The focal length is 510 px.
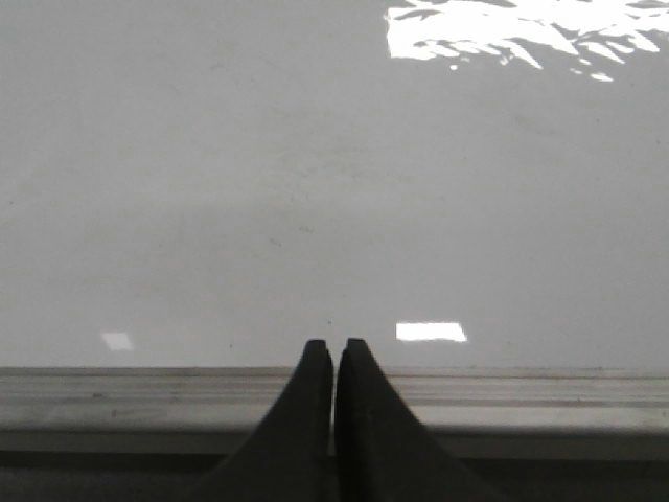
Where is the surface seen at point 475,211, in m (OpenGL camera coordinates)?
(0.049, 0.006, -0.179)

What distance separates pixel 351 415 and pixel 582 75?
153mm

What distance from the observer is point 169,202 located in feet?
0.609

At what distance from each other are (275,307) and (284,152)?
56 mm

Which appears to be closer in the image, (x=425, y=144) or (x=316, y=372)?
(x=316, y=372)

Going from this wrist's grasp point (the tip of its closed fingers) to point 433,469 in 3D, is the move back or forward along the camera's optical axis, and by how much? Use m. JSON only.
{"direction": "back", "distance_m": 0.047}

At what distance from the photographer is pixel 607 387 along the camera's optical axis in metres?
0.170

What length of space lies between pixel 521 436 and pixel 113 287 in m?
0.146

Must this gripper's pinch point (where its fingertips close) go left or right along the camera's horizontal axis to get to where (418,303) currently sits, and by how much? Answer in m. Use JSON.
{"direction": "right", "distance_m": 0.029}

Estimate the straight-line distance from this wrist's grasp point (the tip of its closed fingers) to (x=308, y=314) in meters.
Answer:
0.063

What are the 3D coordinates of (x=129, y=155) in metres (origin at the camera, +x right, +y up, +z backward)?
(-0.075, 0.027, -0.188)

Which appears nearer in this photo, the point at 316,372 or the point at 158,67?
the point at 316,372

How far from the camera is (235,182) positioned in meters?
0.185

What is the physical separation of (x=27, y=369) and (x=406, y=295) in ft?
0.438

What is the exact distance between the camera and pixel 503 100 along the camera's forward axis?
0.596 feet

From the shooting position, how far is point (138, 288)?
18.3 centimetres

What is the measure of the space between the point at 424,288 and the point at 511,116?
67 mm

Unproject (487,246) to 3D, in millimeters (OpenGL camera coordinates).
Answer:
(52, -6, -177)

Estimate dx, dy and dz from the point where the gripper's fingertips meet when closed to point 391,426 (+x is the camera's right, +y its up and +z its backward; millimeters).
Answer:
(9, 3, 37)

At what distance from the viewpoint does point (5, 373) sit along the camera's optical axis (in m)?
0.180

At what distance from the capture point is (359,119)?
185 millimetres

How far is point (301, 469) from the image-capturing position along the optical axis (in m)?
0.067

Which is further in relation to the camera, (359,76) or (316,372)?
(359,76)

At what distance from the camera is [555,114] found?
0.180 metres

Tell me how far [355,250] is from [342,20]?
3.30 inches
